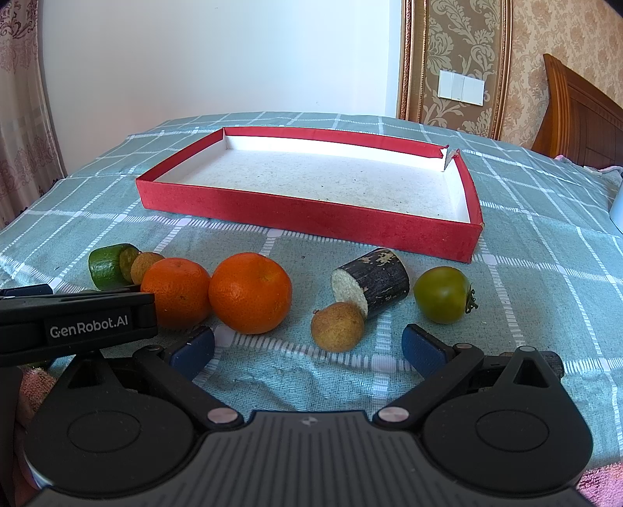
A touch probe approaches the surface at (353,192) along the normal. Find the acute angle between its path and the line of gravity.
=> roughly 2°
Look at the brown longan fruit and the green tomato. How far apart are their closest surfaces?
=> roughly 3.9 centimetres
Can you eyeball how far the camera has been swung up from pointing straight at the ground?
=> roughly 51°
